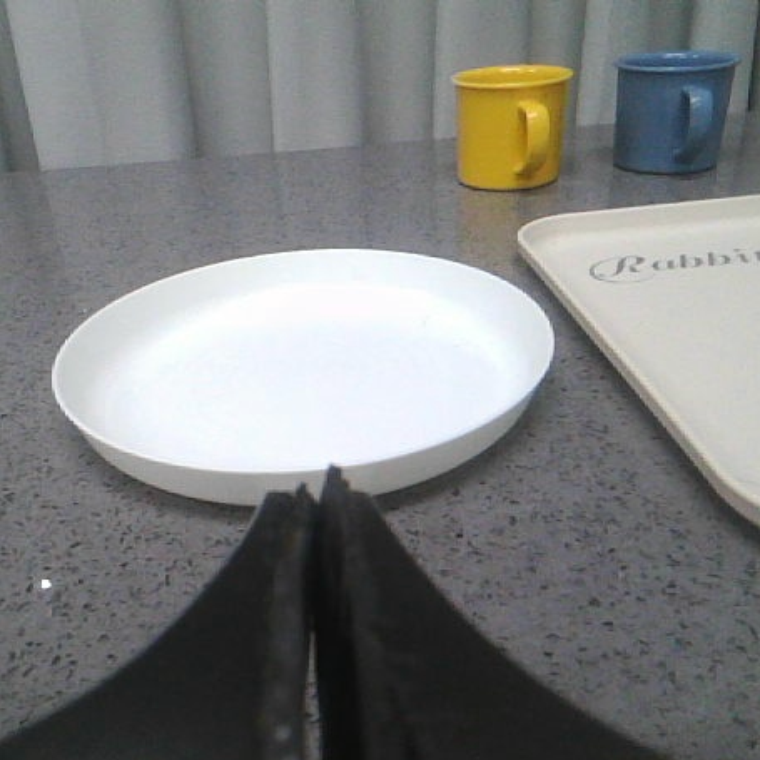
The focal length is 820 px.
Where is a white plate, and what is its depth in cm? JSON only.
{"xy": [117, 376], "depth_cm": 32.7}
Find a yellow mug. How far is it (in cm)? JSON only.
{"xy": [513, 126], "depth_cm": 52.5}
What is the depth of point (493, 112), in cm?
52.7
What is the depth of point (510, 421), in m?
0.265
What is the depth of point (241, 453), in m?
0.278
